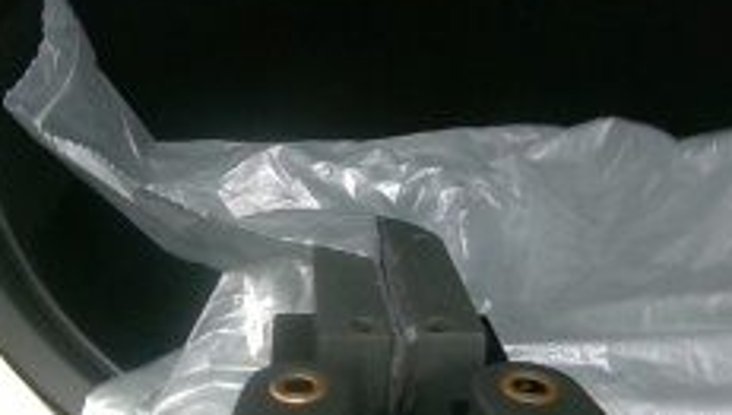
Check whether the surface at (559, 410) lies at a greater depth than the surface at (68, 49).
No
Check whether the surface at (17, 286) lies at a greater depth than the surface at (632, 20).
No
Check whether the surface at (4, 302) lies at a greater depth than the surface at (49, 74).
No
I'd like to know the distance between the surface at (559, 410) and the surface at (49, 74). (Unit: inches)
About 6.5 inches
I'm checking: the surface at (52, 109) further than 9 inches from the camera?
No
Not the pixel distance, the real one: how far is the surface at (632, 20) from the surface at (17, 286), in inches?
About 8.5 inches
Calculate the distance from the surface at (52, 109) to the surface at (4, 302). (Unit: inches)
About 2.5 inches
